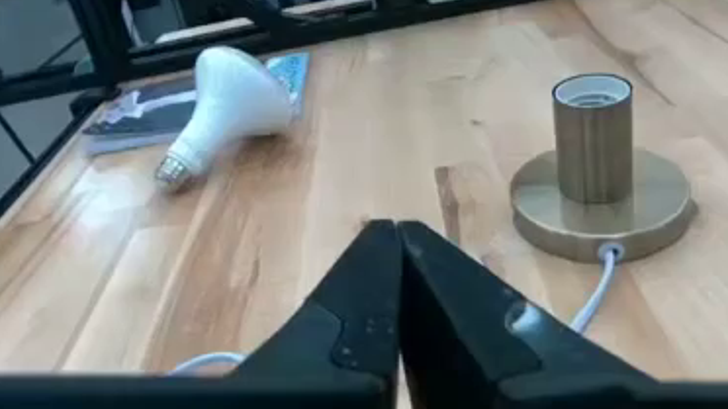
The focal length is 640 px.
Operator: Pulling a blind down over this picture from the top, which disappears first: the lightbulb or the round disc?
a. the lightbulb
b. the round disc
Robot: a.
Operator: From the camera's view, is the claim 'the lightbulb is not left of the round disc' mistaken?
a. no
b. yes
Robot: b.
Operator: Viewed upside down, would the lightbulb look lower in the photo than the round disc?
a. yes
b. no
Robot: a.
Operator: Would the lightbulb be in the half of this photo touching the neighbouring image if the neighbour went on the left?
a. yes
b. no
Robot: a.
